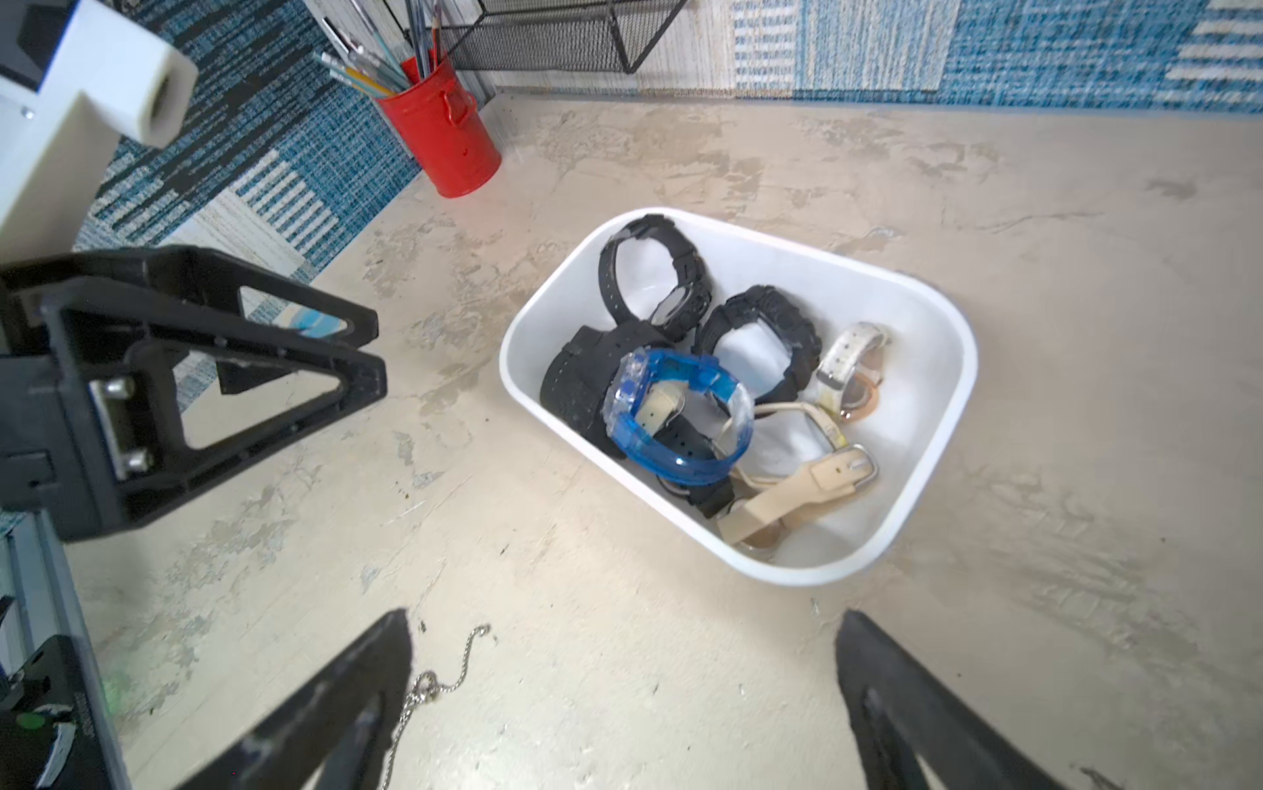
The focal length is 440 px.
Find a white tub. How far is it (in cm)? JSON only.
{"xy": [844, 291], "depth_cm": 25.7}
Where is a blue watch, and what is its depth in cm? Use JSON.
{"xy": [651, 366], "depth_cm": 24.4}
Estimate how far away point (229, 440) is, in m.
0.15
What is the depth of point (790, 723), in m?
0.21
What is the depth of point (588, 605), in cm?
26.2
